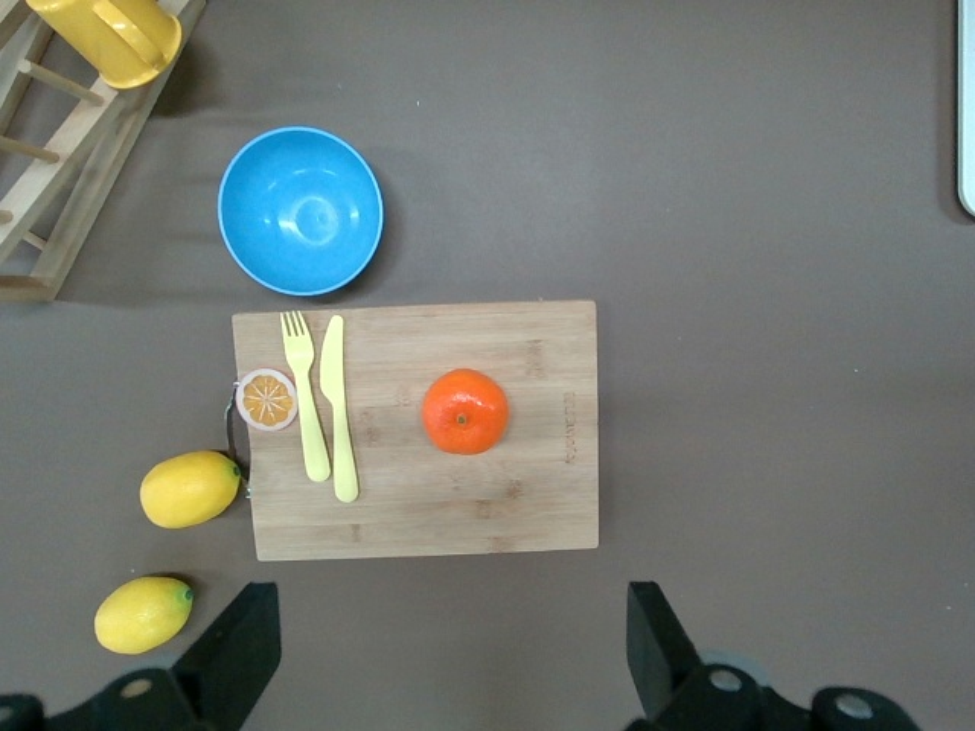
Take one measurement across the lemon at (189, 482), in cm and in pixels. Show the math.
Actual size ~ 6.1 cm
Opposite edges: (180, 456), (202, 521)
Apparent size = sqrt((202 - 180)**2 + (521 - 456)**2) = 69 px
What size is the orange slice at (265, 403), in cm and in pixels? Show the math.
Actual size ~ 5.6 cm
Opposite edges: (265, 369), (265, 430)
Apparent size = 430 - 369 = 61 px
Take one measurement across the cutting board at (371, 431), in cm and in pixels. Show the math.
Actual size ~ 32.3 cm
Opposite edges: (248, 436), (597, 424)
Apparent size = sqrt((597 - 248)**2 + (436 - 424)**2) = 349 px
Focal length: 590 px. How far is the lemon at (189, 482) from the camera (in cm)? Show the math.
Distance = focal length * actual size / apparent size = 590 * 6.1 / 69 = 52.2 cm
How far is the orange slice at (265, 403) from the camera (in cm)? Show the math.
Distance = focal length * actual size / apparent size = 590 * 5.6 / 61 = 54.2 cm
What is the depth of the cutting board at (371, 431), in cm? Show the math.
Distance = focal length * actual size / apparent size = 590 * 32.3 / 349 = 54.6 cm
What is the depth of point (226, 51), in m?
0.51
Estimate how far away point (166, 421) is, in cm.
55.5
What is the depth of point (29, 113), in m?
0.52
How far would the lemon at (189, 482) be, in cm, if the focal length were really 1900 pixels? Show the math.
Distance = focal length * actual size / apparent size = 1900 * 6.1 / 69 = 168.0 cm
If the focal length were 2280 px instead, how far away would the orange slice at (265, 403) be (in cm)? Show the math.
Distance = focal length * actual size / apparent size = 2280 * 5.6 / 61 = 209.3 cm
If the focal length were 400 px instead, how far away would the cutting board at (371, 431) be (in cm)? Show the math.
Distance = focal length * actual size / apparent size = 400 * 32.3 / 349 = 37.0 cm
